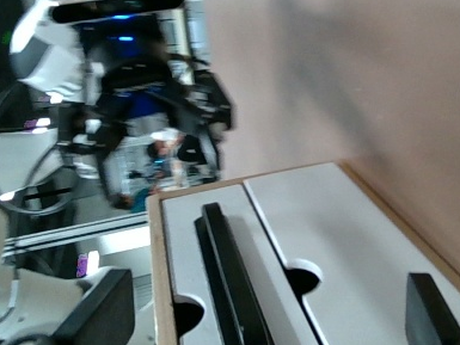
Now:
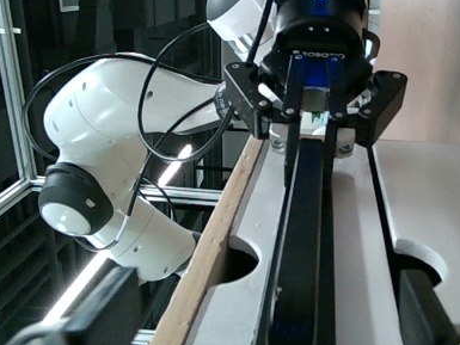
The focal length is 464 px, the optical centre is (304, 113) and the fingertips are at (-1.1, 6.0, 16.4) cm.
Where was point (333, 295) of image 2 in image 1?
[258, 314]
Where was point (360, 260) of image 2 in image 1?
[269, 282]
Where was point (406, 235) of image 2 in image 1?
[290, 252]
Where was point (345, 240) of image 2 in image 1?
[254, 270]
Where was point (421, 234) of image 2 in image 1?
[300, 251]
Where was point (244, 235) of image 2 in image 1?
[183, 291]
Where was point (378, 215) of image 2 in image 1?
[269, 245]
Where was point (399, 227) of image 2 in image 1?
[285, 250]
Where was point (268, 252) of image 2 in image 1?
[207, 298]
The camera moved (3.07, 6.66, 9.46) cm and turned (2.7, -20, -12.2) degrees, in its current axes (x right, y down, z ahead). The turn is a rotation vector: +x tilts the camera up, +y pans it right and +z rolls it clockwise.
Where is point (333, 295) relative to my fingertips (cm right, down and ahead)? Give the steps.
Same point in image 1: (258, 314)
Lens distortion: small
Corrected for the turn = (258, 314) rotated by (-2.7, 20, 12.2) degrees = (376, 346)
Shift in y = 346 - 295 = 51 px
Pixels from centre = 346 - 113 = 233 px
Depth = (focal length · move down - pixels from centre · move ahead) / shift = (464 · 6.66 - 233 · 9.46) / 51 = (3090.24 - 2204.18) / 51 = 886.06 / 51 = 17.4 cm
Right of the camera = (x - centre x) · depth / focal length = (333 - 304) · 17.4 / 464 = 1.1 cm
Down from the camera = (y - centre y) · depth / focal length = (295 - 113) · 17.4 / 464 = 6.8 cm
From the fingertips = (right, down, depth) - fingertips = (1.1, 6.8, 17.4) - (-1.1, 6.0, 16.4) = (2.2, 0.8, 1.0) cm
If I closed now, would that point be between the fingertips? maybe
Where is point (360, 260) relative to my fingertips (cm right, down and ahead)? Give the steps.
Same point in image 1: (269, 282)
Lens distortion: small
Corrected for the turn = (269, 282) rotated by (-2.7, 20, 12.2) degrees = (394, 317)
Shift in y = 317 - 260 = 57 px
Pixels from centre = 317 - 113 = 204 px
Depth = (focal length · move down - pixels from centre · move ahead) / shift = (464 · 6.66 - 204 · 9.46) / 57 = (3090.24 - 1929.84) / 57 = 1160.4 / 57 = 20.4 cm
Right of the camera = (x - centre x) · depth / focal length = (360 - 304) · 20.4 / 464 = 2.5 cm
Down from the camera = (y - centre y) · depth / focal length = (260 - 113) · 20.4 / 464 = 6.5 cm
From the fingertips = (right, down, depth) - fingertips = (2.5, 6.5, 20.4) - (-1.1, 6.0, 16.4) = (3.6, 0.5, 4.0) cm
If I closed now, would that point be between the fingertips? no
